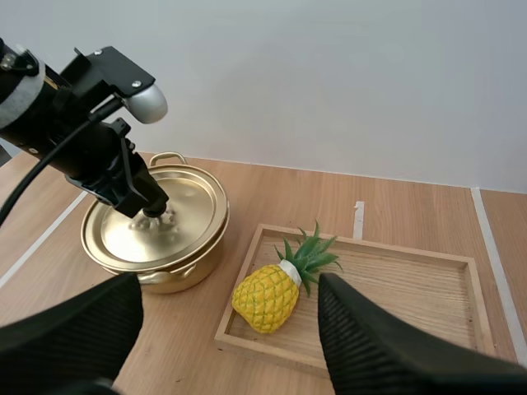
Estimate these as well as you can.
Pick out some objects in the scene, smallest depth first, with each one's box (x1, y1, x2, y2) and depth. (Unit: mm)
1. yellow toy pineapple: [232, 222, 340, 333]; 310 mm
2. wooden tray: [215, 225, 494, 377]; 355 mm

